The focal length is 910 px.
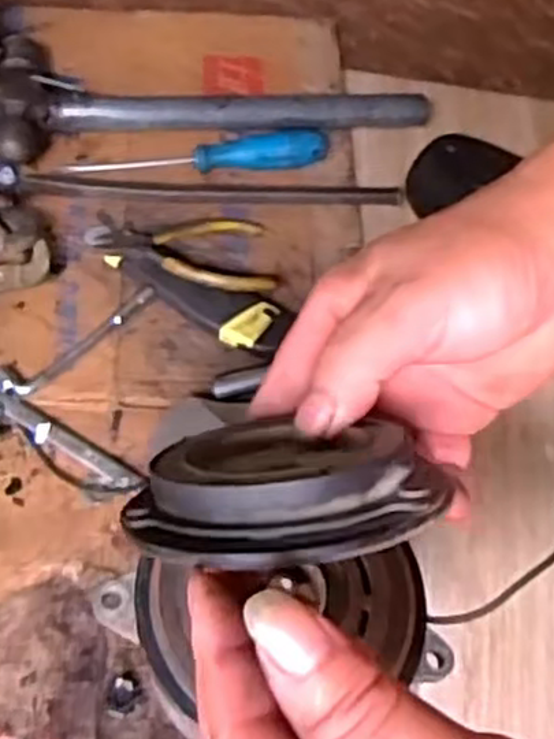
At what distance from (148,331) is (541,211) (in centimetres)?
34.3

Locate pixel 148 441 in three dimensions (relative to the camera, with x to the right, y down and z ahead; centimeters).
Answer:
(-8.1, 4.4, 56.4)

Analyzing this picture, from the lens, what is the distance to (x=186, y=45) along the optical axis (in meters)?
0.735

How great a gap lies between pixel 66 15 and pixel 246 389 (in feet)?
1.234

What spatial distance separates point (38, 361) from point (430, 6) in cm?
48.9

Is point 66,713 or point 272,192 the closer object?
point 66,713

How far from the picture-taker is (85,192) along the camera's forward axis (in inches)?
25.43

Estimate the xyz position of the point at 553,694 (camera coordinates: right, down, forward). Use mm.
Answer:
(150, 177, 538)

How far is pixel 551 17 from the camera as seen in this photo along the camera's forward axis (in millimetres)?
816

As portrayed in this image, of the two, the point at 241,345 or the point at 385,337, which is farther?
the point at 241,345

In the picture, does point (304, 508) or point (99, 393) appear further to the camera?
point (99, 393)

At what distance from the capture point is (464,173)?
667 millimetres

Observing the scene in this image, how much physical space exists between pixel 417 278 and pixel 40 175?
1.388 ft

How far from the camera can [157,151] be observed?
2.182 ft

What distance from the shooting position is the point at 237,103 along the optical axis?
667mm

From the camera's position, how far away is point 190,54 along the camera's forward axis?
735 millimetres

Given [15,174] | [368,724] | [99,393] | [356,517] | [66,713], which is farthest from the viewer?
[15,174]

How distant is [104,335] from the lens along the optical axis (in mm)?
591

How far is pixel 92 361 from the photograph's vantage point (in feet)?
1.927

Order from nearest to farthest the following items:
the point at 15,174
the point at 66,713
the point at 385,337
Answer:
the point at 385,337 < the point at 66,713 < the point at 15,174

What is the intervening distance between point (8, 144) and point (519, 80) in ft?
1.431

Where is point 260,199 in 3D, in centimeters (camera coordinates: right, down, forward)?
(-1.3, -12.6, 66.2)

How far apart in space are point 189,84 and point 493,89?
25.7cm
